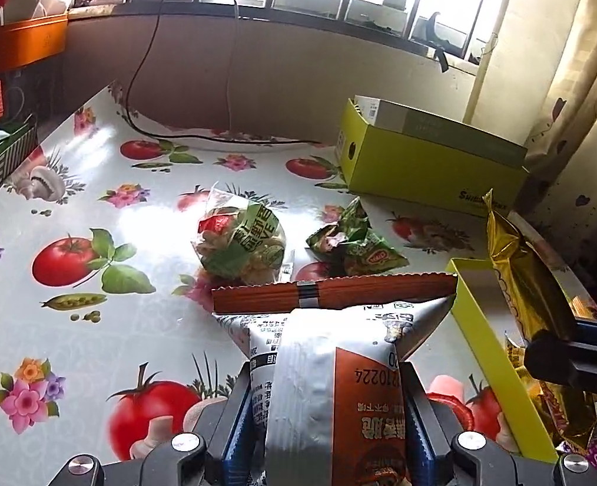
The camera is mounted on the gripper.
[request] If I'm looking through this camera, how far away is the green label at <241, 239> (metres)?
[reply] It's roughly 0.289 m from the lens.
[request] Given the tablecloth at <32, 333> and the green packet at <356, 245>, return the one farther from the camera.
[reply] The green packet.
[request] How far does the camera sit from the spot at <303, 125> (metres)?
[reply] The spot at <303, 125> sits about 0.718 m away.
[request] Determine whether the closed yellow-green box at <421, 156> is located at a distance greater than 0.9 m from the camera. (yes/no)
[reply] no
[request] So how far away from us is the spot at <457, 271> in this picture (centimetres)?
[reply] Its depth is about 33.2 cm.
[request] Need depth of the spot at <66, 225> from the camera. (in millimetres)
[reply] I'd estimate 318 mm.
